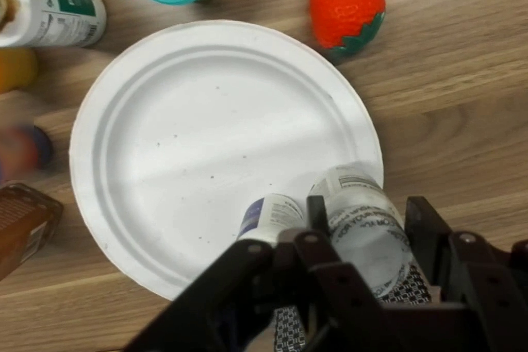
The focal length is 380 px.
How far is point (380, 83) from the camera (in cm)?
26.4
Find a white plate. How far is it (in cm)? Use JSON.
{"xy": [222, 115], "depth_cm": 27.2}
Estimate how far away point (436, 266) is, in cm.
13.6
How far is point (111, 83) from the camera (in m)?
0.25
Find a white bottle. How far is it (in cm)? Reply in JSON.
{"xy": [25, 13], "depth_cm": 18.2}
